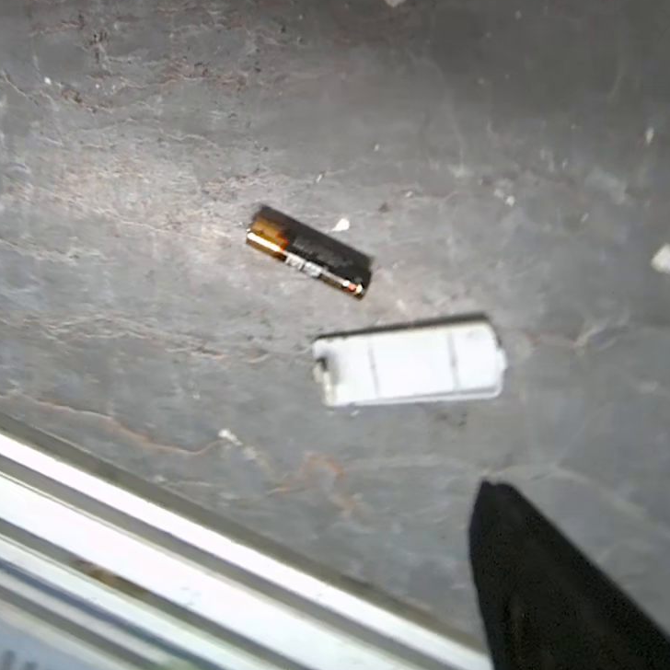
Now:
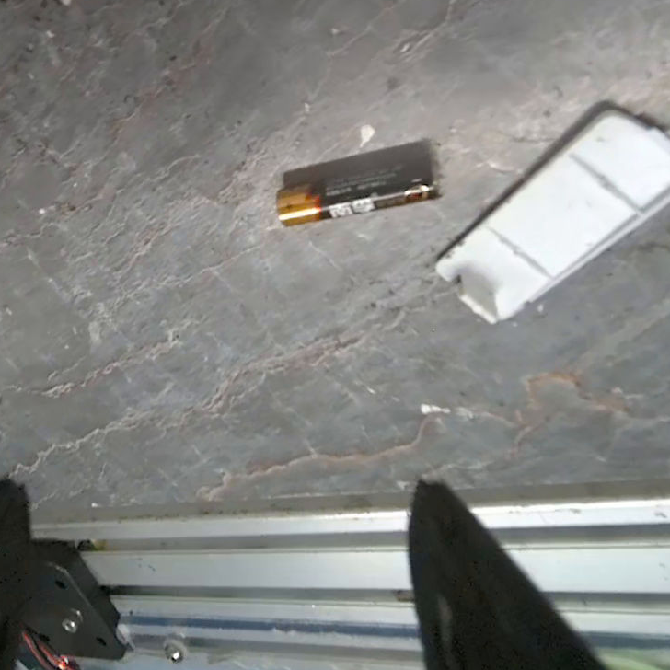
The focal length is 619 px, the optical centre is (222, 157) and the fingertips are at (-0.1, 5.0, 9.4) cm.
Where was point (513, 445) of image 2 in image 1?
[262, 495]
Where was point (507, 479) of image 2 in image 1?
[240, 516]
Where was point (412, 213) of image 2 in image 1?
[329, 296]
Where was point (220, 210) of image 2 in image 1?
[197, 194]
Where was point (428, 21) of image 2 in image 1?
[434, 190]
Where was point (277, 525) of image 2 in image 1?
[20, 453]
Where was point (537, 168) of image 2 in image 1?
[422, 325]
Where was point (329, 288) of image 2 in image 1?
[228, 304]
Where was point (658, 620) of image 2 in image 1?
[256, 669]
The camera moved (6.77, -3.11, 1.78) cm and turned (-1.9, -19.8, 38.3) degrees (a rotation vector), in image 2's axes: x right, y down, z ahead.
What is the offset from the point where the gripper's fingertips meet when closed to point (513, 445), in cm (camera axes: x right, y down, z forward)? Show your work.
Match in image 1: (262, 495)
Lens distortion: small, but non-square pixels can throw off triangulation
Depth by eye: about 19.3 cm
Right of the camera: about 9.1 cm
Down from the camera: about 8.5 cm
Offset = (right, down, depth) - fingertips = (9.1, 8.5, 19.3) - (-0.1, 5.0, 9.4) = (9.2, 3.5, 9.9) cm
Between the fingers? no
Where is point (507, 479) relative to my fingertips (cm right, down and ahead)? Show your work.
Match in image 1: (240, 516)
Lens distortion: small, but non-square pixels can throw off triangulation
Depth by eye: about 19.9 cm
Right of the camera: about 9.2 cm
Down from the camera: about 9.7 cm
Offset = (right, down, depth) - fingertips = (9.2, 9.7, 19.9) - (-0.1, 5.0, 9.4) = (9.3, 4.7, 10.5) cm
Between the fingers? no
